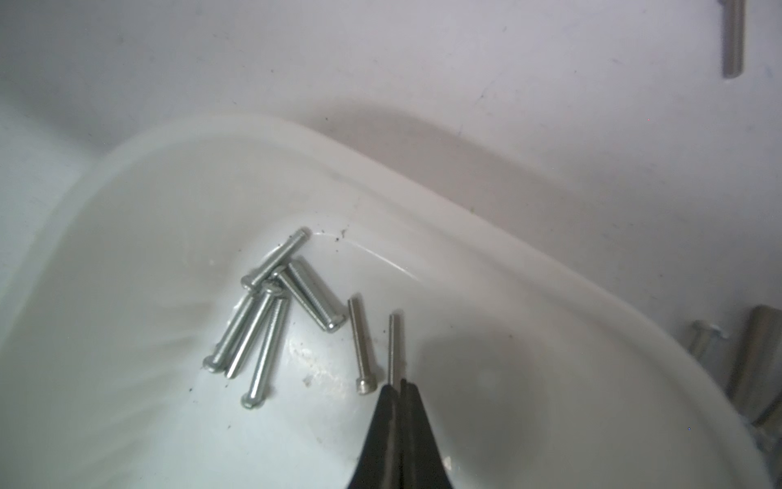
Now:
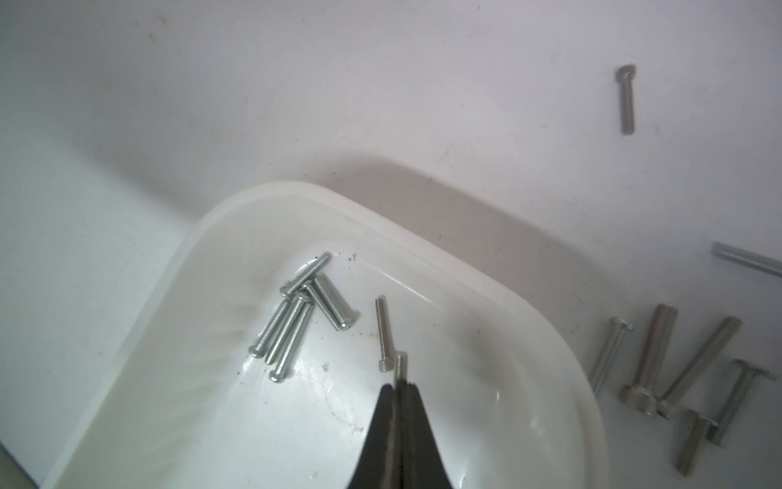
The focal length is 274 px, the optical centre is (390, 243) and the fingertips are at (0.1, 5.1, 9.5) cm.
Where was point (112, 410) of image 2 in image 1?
out of view
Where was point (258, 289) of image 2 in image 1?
[210, 281]
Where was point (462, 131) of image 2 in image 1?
[505, 66]
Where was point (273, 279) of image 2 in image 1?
[232, 267]
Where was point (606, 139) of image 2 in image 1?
[700, 84]
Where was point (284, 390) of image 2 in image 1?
[252, 411]
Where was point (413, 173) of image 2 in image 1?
[432, 123]
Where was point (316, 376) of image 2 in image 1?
[295, 393]
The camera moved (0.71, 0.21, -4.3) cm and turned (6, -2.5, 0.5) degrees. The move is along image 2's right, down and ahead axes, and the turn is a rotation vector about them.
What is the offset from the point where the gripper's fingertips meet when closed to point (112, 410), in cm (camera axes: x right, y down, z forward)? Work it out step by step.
In image 1: out of view, so can't triangulate
Depth by eye ≈ 11.9 cm
Right of the camera ≈ -12.1 cm
Down from the camera ≈ 6.7 cm
From the fingertips = (right, down, depth) − fingertips = (-12.1, 6.7, 11.9) − (0.1, 5.1, 9.5) = (-12.2, 1.6, 2.4) cm
Would closing now pinch that exact spot? no
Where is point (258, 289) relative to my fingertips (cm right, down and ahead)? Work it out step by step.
In image 1: (210, 281)
Lens distortion: small
Without the rotation = (210, 281) rotated by (-6, 2.5, -0.5) degrees = (224, 311)
Parallax in x = 224 − 258 = -34 px
Pixels from centre = 224 − 390 = -166 px
Depth = (focal length × move right − pixels from centre × move ahead) / parallax = (274 × 0.71 − (-166) × (-4.3)) / (-34) = (194.54 − 713.8) / (-34) = -519.26 / (-34) = 15.3 cm
Right of the camera ≈ -7.4 cm
Down from the camera ≈ 2.4 cm
From the fingertips = (right, down, depth) − fingertips = (-7.4, 2.4, 15.3) − (0.1, 5.1, 9.5) = (-7.5, -2.7, 5.8) cm
Would closing now pinch that exact spot? no
